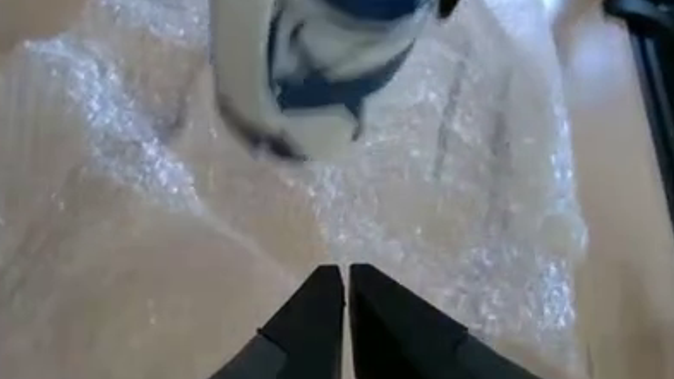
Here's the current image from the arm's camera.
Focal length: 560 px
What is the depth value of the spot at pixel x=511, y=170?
About 13.0 in
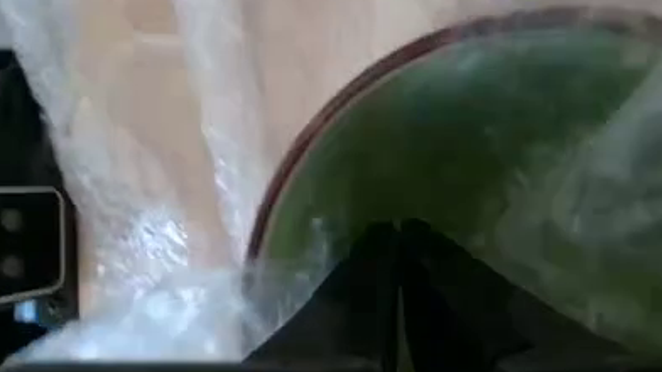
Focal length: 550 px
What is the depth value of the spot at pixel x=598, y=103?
About 4.3 in
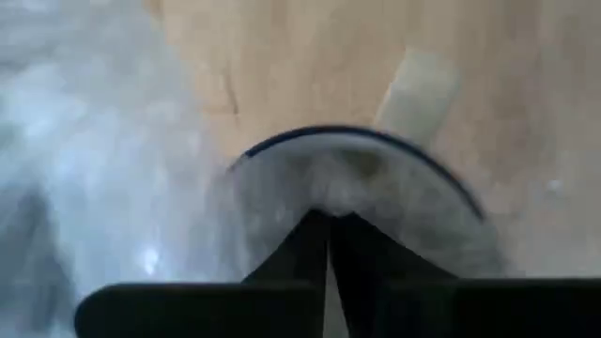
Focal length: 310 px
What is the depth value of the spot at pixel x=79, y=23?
About 8.6 in
